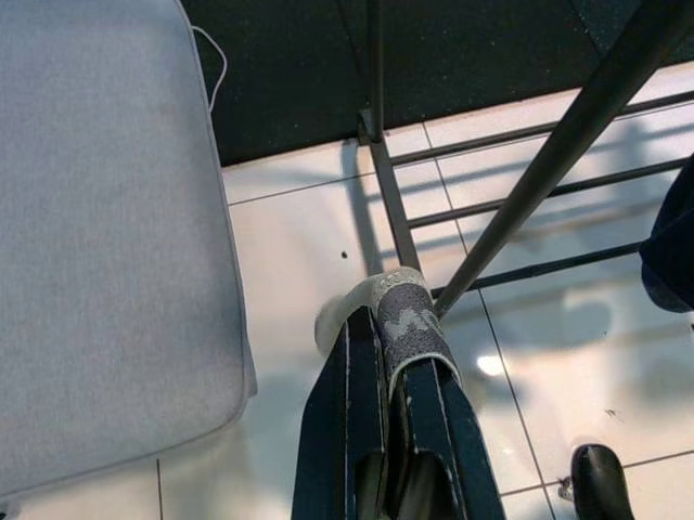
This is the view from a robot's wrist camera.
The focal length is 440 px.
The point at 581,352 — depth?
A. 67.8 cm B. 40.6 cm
A. 67.8 cm
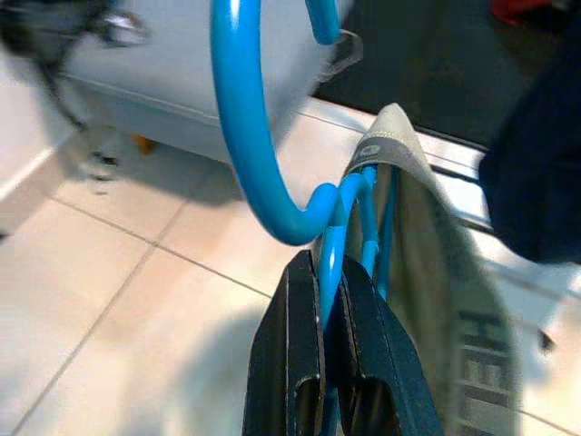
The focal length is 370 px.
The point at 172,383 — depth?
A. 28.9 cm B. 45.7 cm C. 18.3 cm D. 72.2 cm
D. 72.2 cm
